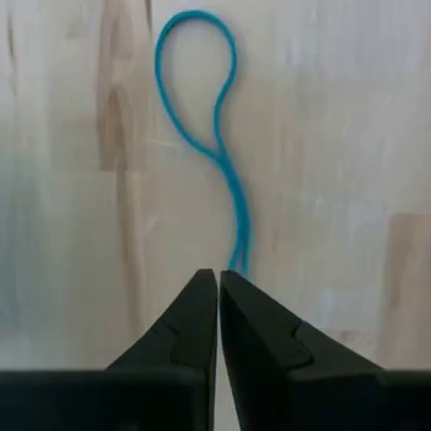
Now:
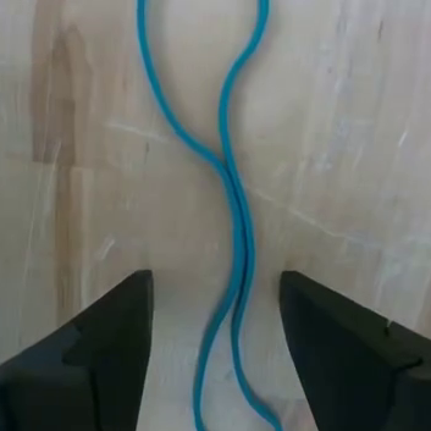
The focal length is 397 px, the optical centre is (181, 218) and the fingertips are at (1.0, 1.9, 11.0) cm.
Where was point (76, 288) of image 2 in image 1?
[136, 253]
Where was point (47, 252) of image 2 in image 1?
[114, 228]
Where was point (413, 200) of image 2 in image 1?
[362, 172]
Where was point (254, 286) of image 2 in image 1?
[254, 241]
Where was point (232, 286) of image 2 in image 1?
[238, 240]
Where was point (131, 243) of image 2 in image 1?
[168, 218]
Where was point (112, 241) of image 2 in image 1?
[156, 217]
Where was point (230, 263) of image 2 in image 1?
[235, 225]
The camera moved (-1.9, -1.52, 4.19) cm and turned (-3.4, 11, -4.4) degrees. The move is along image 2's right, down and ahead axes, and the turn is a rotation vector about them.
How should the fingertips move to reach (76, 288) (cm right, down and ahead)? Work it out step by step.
Same point in image 1: (136, 253)
Lens distortion: small
Without the rotation = (136, 253) rotated by (3.4, -11, 4.4) degrees = (55, 224)
Shift in y = 224 - 288 = -64 px
Pixels from centre = 224 - 218 = 6 px
Depth = (focal length × move down - pixels from centre × move ahead) / shift = (397 × (-1.52) - 6 × 4.19) / (-64) = (-603.44 - 25.14) / (-64) = -628.58 / (-64) = 9.8 cm
Right of the camera = (x - centre x) × depth / focal length = (76 - 181) × 9.8 / 397 = -2.6 cm
Down from the camera = (y - centre y) × depth / focal length = (288 - 218) × 9.8 / 397 = 1.7 cm
From the fingertips = (right, down, depth) - fingertips = (-2.6, 1.7, 9.8) - (1.0, 1.9, 11.0) = (-3.6, -0.2, -1.2) cm
Between the fingers? maybe
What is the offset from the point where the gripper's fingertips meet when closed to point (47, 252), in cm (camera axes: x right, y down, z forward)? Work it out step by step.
Same point in image 1: (114, 228)
Lens distortion: small
Without the rotation = (114, 228) rotated by (3.4, -11, 4.4) degrees = (32, 196)
Shift in y = 196 - 252 = -56 px
Pixels from centre = 196 - 218 = -22 px
Depth = (focal length × move down - pixels from centre × move ahead) / shift = (397 × (-1.52) - (-22) × 4.19) / (-56) = (-603.44 - (-92.18)) / (-56) = -511.26 / (-56) = 9.1 cm
Right of the camera = (x - centre x) × depth / focal length = (47 - 181) × 9.1 / 397 = -3.1 cm
Down from the camera = (y - centre y) × depth / focal length = (252 - 218) × 9.1 / 397 = 0.8 cm
From the fingertips = (right, down, depth) - fingertips = (-3.1, 0.8, 9.1) - (1.0, 1.9, 11.0) = (-4.1, -1.1, -1.9) cm
Between the fingers? maybe
